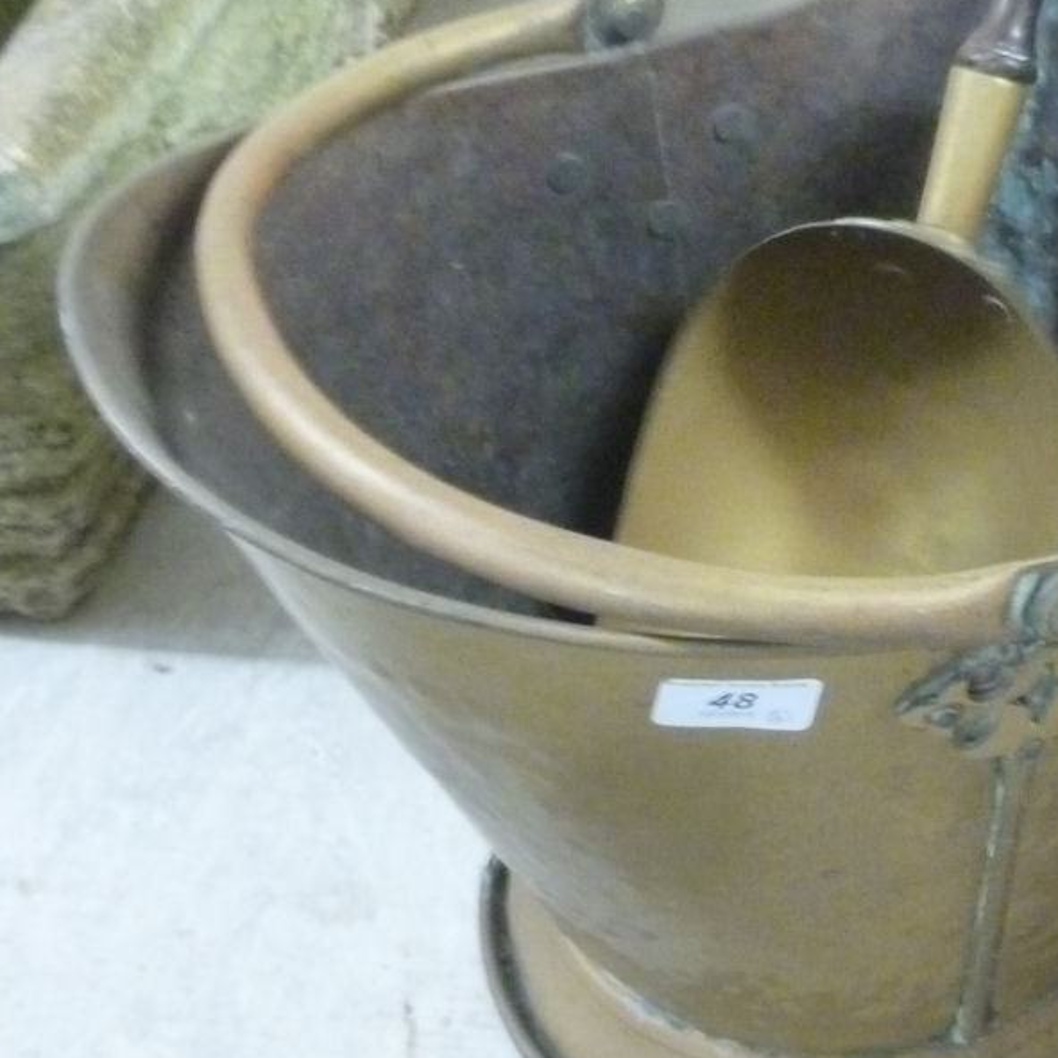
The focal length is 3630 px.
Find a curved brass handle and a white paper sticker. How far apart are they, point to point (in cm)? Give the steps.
Curved brass handle: at (512, 532), depth ≈ 96.6 cm
White paper sticker: at (738, 702), depth ≈ 100.8 cm
Gap across the image ≈ 7.7 cm
Depth gap = 100.8 - 96.6 = 4.2 cm
Distance = sqrt(gap across the image^2 + depth gap^2) = sqrt(7.7^2 + 4.2^2) = 8.8 cm
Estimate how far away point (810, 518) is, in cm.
129.5
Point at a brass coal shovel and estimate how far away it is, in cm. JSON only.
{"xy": [899, 312], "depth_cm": 126.3}
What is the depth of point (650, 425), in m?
1.279
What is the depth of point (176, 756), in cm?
139.8
